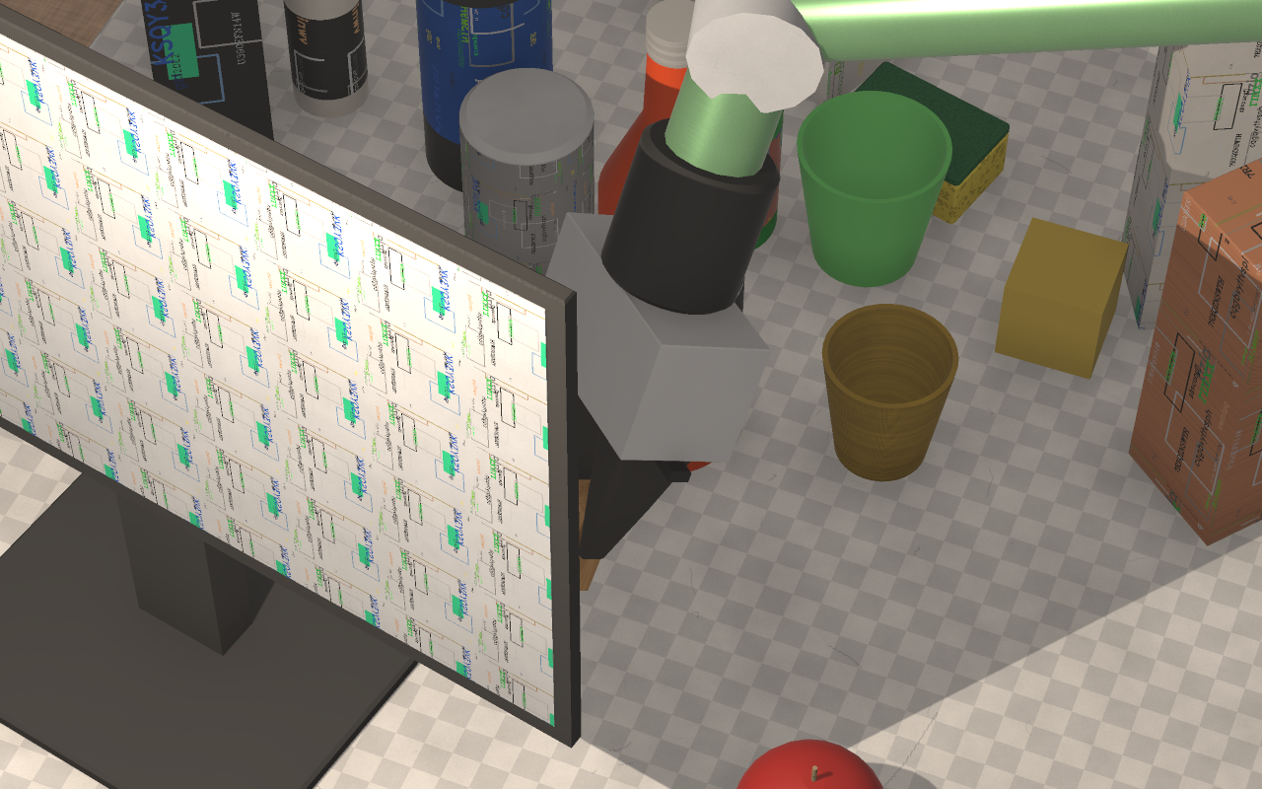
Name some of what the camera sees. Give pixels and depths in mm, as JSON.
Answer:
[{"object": "can", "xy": [525, 162], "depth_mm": 1669}, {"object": "cube", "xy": [1061, 298], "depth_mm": 1678}]

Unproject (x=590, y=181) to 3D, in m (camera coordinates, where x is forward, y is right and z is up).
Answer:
(1.715, -0.023, 0.118)

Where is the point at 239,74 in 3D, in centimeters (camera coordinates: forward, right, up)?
(172.8, -21.9, 17.9)

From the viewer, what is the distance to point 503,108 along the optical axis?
169.0cm

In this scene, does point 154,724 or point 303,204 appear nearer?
point 303,204

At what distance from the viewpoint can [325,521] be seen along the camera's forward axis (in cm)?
139.6

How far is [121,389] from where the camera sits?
1423mm

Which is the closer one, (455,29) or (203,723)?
(203,723)

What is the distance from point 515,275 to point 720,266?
8.41 inches

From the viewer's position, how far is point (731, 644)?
1599 mm

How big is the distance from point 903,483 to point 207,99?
44.7cm

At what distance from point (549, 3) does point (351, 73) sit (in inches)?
6.16

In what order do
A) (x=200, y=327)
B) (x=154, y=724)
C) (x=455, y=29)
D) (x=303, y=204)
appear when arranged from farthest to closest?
(x=455, y=29) → (x=154, y=724) → (x=200, y=327) → (x=303, y=204)

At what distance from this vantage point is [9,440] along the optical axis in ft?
5.515

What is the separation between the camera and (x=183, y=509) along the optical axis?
1469 millimetres

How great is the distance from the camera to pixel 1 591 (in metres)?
1.605

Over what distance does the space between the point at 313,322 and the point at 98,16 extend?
1997mm

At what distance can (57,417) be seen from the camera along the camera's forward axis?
1481mm
